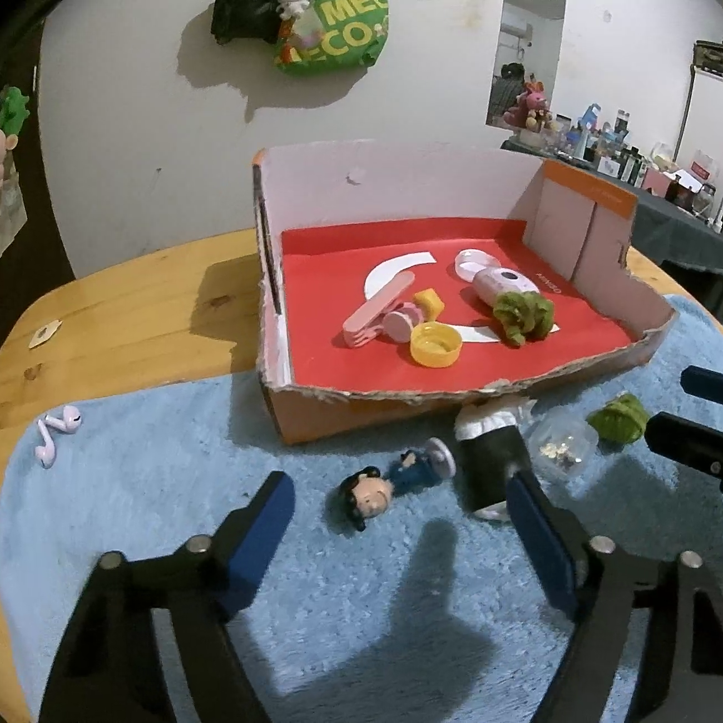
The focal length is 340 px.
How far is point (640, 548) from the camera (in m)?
0.131
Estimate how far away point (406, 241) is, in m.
0.312
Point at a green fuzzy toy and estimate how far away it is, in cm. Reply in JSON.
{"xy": [524, 315], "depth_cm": 20.8}
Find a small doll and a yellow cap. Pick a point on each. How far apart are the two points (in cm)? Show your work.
Small doll: at (366, 493), depth ≈ 13.3 cm
Yellow cap: at (434, 345), depth ≈ 20.4 cm
Offset in the image plane ≈ 7.6 cm
Depth offset = 20.4 − 13.3 = 7.1 cm
Total distance = √(offset in the image plane² + depth offset²) = √(7.6² + 7.1²) = 10.4 cm
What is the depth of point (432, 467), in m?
0.150
